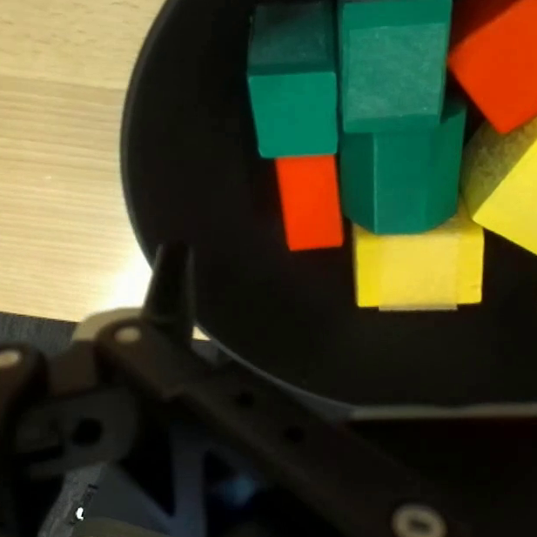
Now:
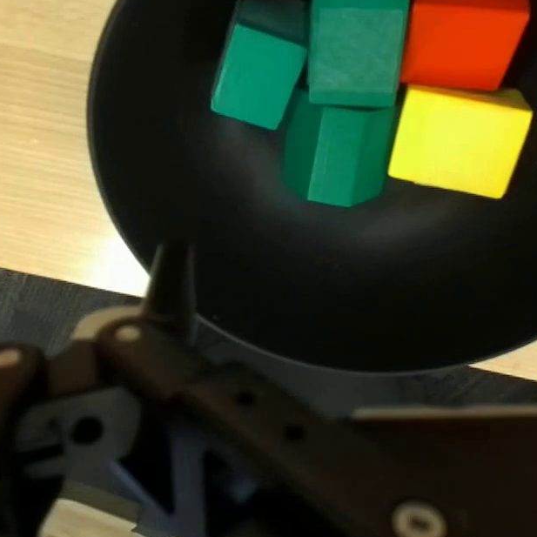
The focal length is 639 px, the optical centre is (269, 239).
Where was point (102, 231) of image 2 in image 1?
[125, 268]
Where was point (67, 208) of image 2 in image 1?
[86, 247]
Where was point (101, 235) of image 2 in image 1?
[124, 272]
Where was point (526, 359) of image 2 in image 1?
out of view
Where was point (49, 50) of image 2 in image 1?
[56, 77]
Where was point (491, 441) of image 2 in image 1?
on the gripper
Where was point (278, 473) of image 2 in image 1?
on the gripper
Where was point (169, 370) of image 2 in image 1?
on the gripper
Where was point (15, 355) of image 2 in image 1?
on the gripper
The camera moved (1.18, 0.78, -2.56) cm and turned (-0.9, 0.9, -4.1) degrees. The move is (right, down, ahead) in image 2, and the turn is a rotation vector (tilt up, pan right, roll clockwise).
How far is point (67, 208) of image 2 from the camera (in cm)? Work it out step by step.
In image 1: (86, 247)
Lens distortion: small
Corrected for the turn = (86, 247) rotated by (0.9, -0.9, 4.1) degrees = (75, 223)
Disparity in y = 223 - 208 = 15 px
Pixels from centre = 223 - 239 = -16 px
Depth = (focal length * move down - pixels from centre * move ahead) / disparity = (639 * 0.78 - (-16) * (-2.56)) / 15 = (498.42 - 40.96) / 15 = 457.46 / 15 = 30.5 cm
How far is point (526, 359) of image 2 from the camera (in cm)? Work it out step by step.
In image 1: out of view, so can't triangulate
Depth: about 30.6 cm
